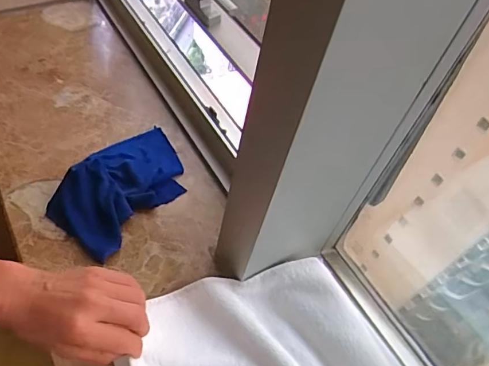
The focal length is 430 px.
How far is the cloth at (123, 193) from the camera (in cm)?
57.7
